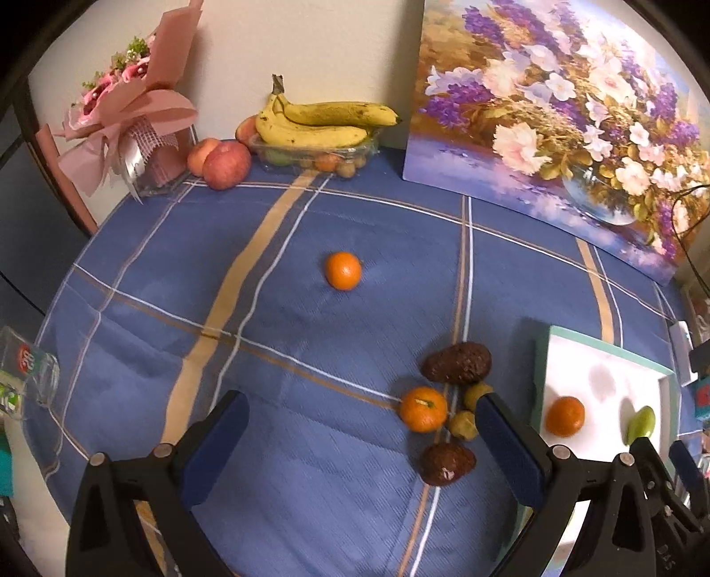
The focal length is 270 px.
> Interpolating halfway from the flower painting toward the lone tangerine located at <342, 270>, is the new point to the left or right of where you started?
left
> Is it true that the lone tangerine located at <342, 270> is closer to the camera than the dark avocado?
no
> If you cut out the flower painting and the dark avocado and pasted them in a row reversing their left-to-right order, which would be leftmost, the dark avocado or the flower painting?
the flower painting
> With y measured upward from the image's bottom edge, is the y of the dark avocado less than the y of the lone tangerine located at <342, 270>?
yes
